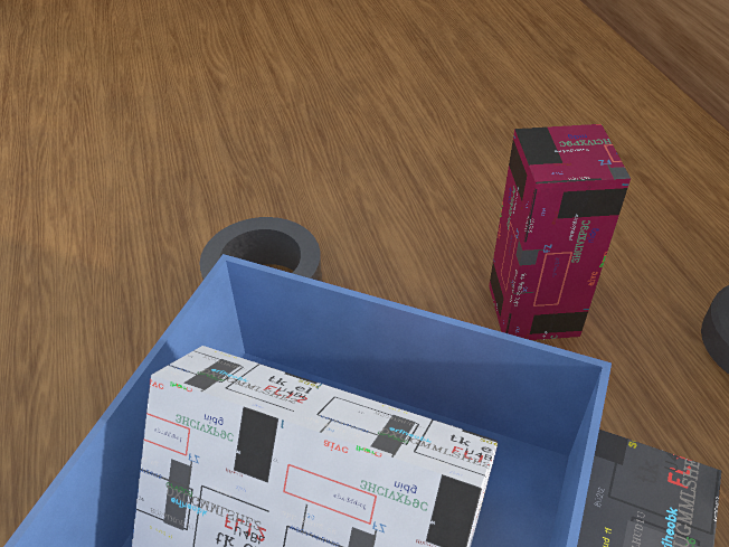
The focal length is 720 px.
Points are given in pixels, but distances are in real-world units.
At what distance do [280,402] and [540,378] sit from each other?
19.9cm

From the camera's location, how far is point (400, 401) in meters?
0.609

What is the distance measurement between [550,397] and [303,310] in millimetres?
199

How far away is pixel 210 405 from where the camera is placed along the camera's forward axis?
425mm

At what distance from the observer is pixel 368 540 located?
410mm

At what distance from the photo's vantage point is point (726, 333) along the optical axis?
619mm

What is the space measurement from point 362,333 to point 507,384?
11.6cm

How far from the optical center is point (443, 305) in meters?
0.690

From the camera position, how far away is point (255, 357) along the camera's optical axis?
64.6 cm

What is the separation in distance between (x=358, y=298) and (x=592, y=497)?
0.211m

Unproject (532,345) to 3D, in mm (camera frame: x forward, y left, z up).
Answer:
(504, -117, -50)

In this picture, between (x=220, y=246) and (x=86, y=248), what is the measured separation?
169 millimetres

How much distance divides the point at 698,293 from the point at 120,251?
578mm

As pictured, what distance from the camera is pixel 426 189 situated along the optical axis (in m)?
0.812

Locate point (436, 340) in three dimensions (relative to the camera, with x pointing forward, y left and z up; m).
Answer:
(0.536, -0.053, -0.050)

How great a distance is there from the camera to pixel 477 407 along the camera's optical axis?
0.575 m

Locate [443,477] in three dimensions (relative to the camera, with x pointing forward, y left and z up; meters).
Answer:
(0.387, -0.042, -0.109)

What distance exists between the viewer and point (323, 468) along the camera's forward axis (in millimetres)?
409
